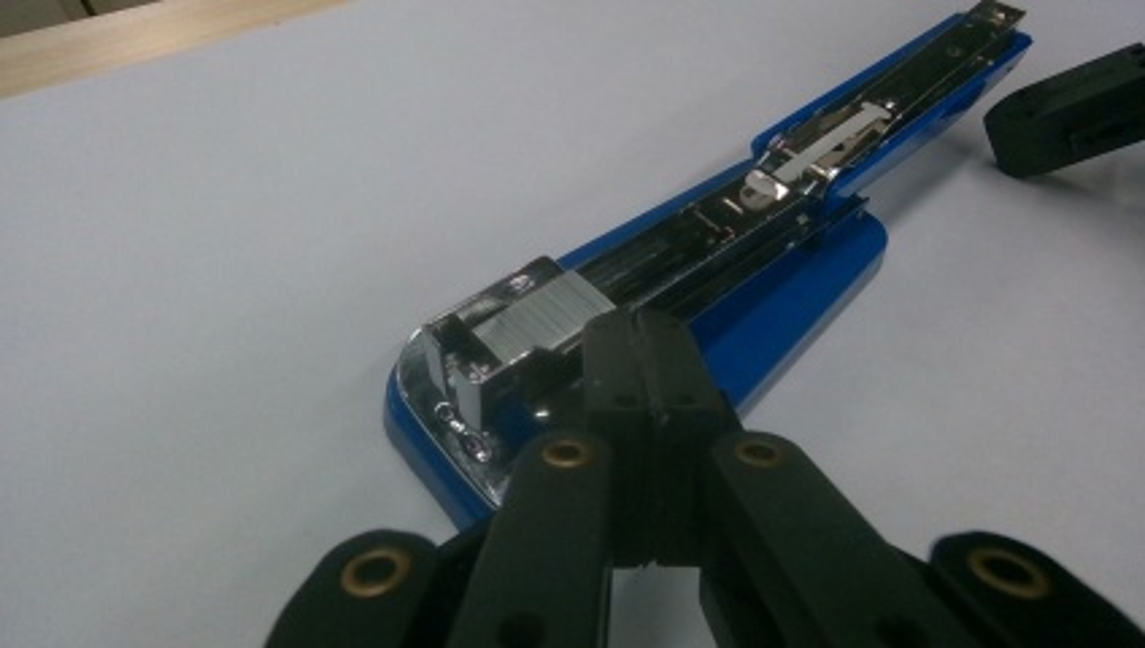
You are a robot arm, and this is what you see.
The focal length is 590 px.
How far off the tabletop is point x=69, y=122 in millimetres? 0 millimetres
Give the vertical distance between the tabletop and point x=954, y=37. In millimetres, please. 38 millimetres
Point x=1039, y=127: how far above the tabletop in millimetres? 19 millimetres
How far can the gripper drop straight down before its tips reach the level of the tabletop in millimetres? 20 millimetres
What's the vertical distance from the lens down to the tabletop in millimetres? 113 millimetres
